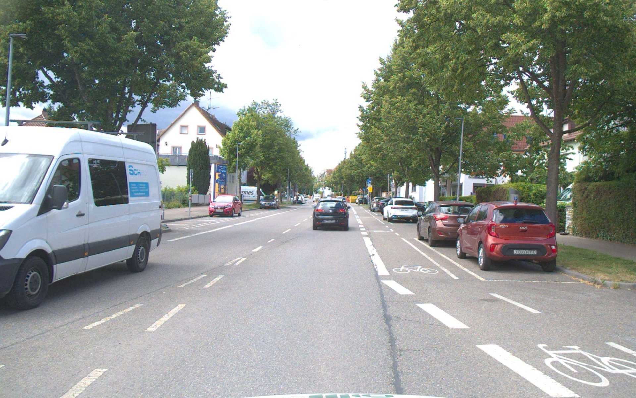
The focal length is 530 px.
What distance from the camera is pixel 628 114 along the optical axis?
56.8 ft

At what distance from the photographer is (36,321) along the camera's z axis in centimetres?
669

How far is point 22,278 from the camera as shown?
7148 millimetres

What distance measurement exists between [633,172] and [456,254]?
8.34 meters

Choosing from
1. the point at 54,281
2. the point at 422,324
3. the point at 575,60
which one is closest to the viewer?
the point at 422,324

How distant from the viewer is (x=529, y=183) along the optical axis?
29.6 meters

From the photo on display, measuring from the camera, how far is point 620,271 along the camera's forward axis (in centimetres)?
1119

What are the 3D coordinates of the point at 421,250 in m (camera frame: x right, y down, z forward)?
(3.01, 1.59, 16.42)

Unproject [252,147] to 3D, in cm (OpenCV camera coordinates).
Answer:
(-725, -479, 5519)

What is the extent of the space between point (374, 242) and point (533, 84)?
24.4 feet

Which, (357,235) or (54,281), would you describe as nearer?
(54,281)

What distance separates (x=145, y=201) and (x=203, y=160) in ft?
147

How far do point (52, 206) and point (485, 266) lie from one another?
869 centimetres

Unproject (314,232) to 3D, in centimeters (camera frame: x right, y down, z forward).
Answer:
(-39, 153, 2383)

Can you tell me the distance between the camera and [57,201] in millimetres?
7862

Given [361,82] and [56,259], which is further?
[361,82]

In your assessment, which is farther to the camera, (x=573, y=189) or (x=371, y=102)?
(x=371, y=102)

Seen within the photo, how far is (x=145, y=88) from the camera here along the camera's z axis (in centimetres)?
2235

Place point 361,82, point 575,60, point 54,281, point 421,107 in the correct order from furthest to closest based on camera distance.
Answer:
point 361,82
point 421,107
point 575,60
point 54,281

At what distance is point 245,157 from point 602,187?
1566 inches

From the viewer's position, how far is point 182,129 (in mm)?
63271

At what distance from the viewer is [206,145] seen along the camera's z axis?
56.0 metres

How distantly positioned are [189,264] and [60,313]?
519 cm
